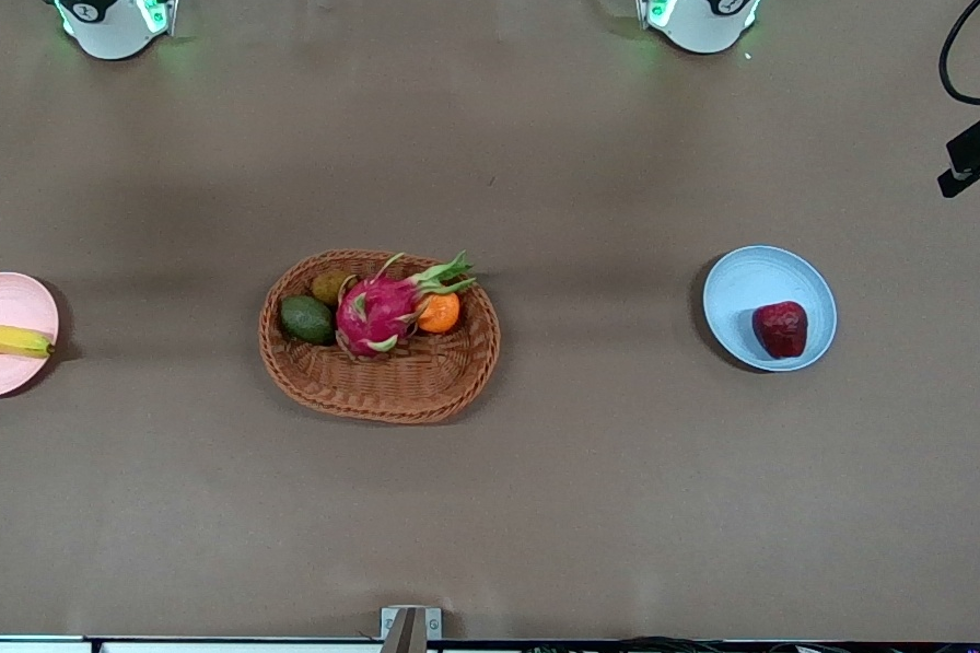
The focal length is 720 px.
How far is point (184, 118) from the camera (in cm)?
125.2
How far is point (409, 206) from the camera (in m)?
1.184
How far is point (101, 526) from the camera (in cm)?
101.5
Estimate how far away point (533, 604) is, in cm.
97.1
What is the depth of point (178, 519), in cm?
101.8
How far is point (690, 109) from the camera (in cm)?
124.0
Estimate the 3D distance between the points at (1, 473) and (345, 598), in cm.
52.9
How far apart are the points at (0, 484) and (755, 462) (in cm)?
108.4
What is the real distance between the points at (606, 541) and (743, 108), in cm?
76.2
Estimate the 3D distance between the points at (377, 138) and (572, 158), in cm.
33.1
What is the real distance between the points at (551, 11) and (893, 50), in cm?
60.7
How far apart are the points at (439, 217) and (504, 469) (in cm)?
41.1
